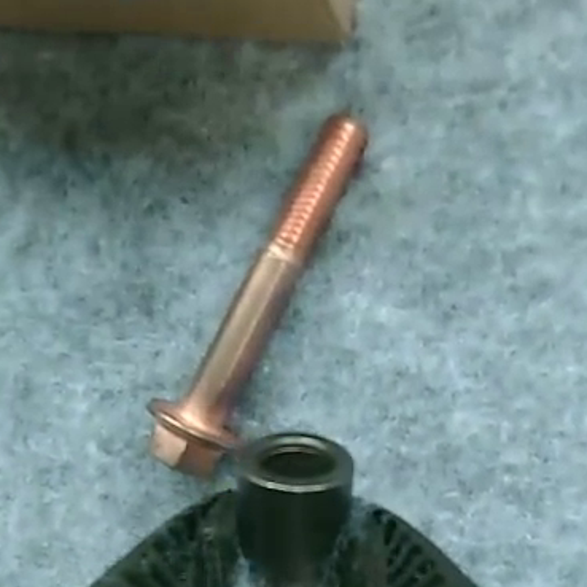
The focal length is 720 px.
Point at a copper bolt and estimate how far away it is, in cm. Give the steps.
Position in the image: (191, 436)
Endpoints: (168, 463), (364, 150)
Span in pixels = sqrt((364 - 168)^2 + (463 - 150)^2) = 369 px
Actual span: about 7.3 cm
Distance from the camera = focal length * actual span / span in pixels = 720 * 7.3 / 369 = 14.2 cm
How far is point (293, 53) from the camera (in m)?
0.149
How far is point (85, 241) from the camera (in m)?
0.161
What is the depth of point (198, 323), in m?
0.154
